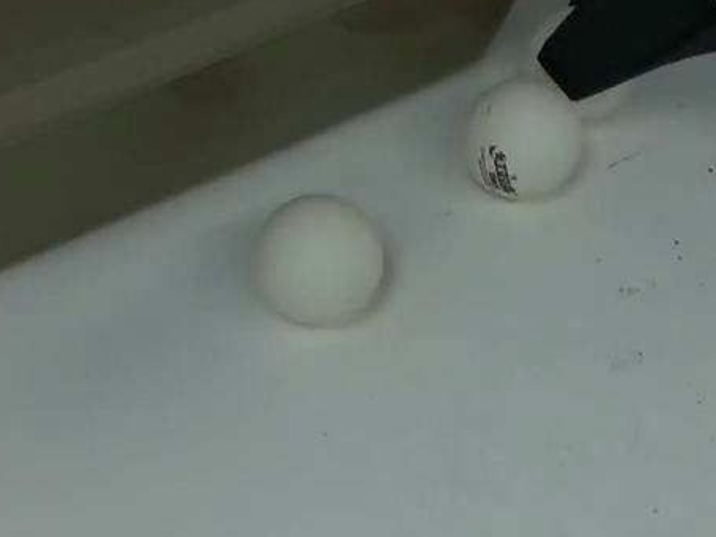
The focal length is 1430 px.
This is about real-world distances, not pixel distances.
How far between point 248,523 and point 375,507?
0.121ft

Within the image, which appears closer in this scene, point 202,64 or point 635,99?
point 202,64

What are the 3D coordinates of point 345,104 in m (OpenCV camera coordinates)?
(-0.004, -0.056, 0.492)

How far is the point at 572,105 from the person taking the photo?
485 millimetres

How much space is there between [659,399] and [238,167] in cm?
16.1

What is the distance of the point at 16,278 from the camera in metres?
0.452

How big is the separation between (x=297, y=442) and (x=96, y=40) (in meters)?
0.188

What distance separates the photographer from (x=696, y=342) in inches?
18.31

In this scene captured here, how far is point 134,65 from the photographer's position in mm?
385

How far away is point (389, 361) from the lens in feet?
1.462

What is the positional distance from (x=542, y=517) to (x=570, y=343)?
0.068 metres

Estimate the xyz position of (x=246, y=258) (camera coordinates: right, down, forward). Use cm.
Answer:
(-3.6, -0.3, 46.9)

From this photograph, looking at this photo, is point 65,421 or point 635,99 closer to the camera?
point 65,421

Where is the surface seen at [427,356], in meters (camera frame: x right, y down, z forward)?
(0.022, 0.028, 0.448)

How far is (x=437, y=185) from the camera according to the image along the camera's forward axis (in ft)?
1.648

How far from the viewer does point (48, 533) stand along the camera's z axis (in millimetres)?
391

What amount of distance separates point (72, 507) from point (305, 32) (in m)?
0.155

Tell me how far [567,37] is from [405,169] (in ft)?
0.238

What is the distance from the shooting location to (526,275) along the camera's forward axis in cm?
47.7

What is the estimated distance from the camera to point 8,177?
0.399 meters
